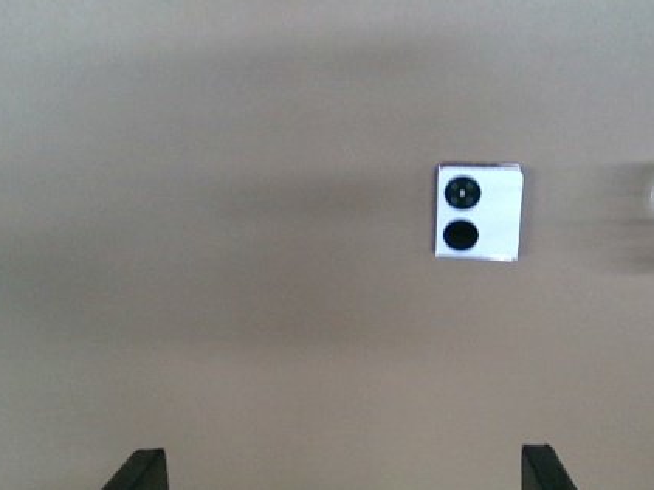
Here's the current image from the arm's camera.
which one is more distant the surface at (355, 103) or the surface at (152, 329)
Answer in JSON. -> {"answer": "surface at (152, 329)"}
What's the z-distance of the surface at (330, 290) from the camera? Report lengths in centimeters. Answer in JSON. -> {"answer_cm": 59.9}
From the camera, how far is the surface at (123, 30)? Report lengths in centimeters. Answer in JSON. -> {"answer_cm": 54.4}
